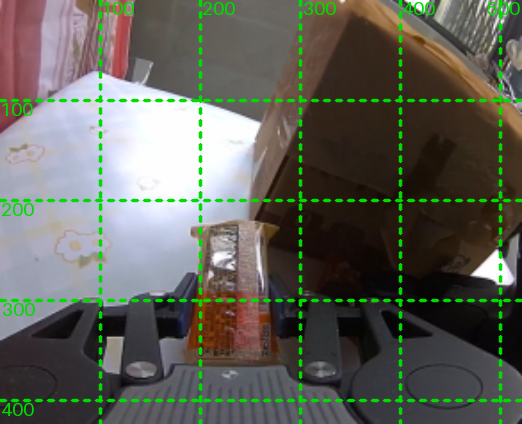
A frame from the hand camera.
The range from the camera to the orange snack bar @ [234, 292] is 12.6 cm.
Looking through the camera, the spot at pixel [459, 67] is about 16.7 cm away.
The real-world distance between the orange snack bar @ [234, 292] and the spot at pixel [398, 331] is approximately 6.9 cm.
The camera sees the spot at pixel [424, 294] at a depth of 19.4 cm.
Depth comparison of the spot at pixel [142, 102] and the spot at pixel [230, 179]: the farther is the spot at pixel [142, 102].
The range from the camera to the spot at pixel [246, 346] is 10.5 cm.
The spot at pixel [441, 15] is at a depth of 133.0 cm.
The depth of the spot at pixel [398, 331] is 8.3 cm.
